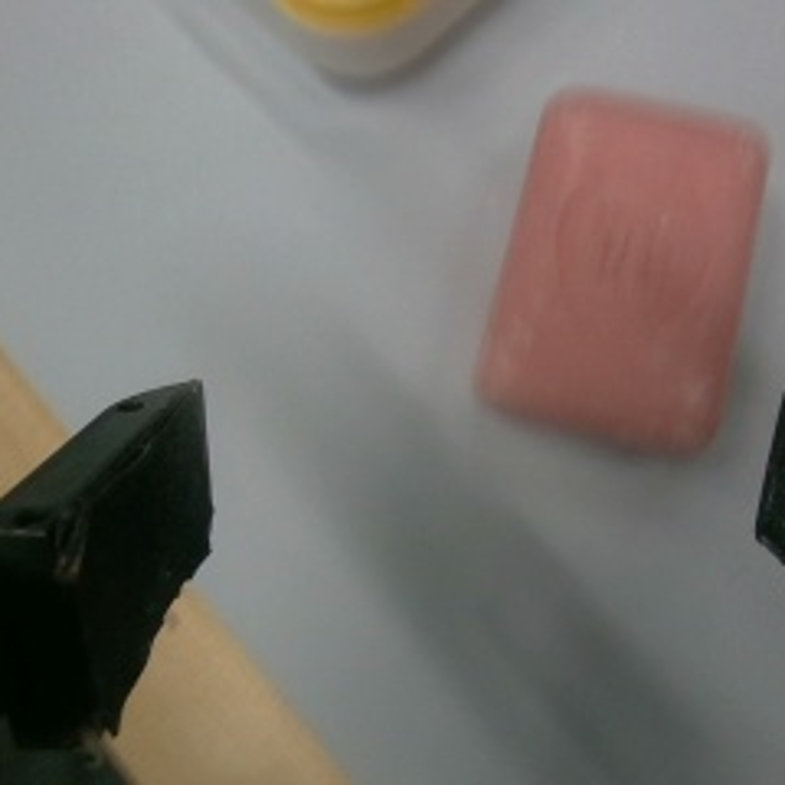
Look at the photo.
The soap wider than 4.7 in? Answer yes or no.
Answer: no
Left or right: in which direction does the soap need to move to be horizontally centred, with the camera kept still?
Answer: left
